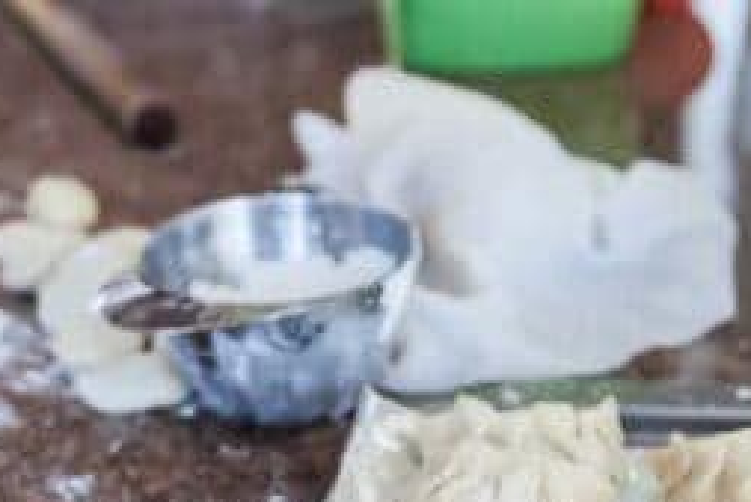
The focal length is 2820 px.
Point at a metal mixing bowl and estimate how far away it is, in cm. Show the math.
Location: (292, 334)
Edges: (140, 277), (402, 313)
Size in pixels = sqrt((402 - 140)^2 + (313 - 277)^2) = 264 px
Actual size: about 10.0 cm
Distance = focal length * actual size / size in pixels = 2820 * 10.0 / 264 = 106.8 cm
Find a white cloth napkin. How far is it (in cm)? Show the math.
Location: (523, 236)
Edges: (295, 129), (713, 325)
Size in pixels = sqrt((713 - 295)^2 + (325 - 129)^2) = 462 px
Actual size: about 19.0 cm
Distance = focal length * actual size / size in pixels = 2820 * 19.0 / 462 = 116.0 cm
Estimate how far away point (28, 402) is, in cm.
113.7
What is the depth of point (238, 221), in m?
1.15
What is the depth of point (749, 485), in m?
0.95
